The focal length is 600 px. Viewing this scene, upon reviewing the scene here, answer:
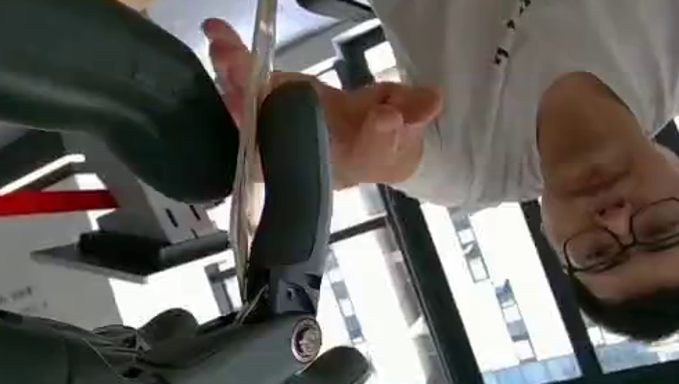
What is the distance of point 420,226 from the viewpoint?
11.623ft

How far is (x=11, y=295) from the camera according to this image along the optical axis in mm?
3307

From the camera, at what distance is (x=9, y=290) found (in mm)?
3317

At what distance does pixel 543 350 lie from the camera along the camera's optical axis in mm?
3346

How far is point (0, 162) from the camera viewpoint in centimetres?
332.0

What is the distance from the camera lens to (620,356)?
3.209m

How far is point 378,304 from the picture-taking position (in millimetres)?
3847

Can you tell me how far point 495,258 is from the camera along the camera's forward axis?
3.464m

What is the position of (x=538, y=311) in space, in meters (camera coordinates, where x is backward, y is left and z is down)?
(-3.372, -1.054, 0.646)

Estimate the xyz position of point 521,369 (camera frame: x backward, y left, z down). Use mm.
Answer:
(-3379, -974, 968)

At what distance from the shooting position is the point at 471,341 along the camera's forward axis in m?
3.471
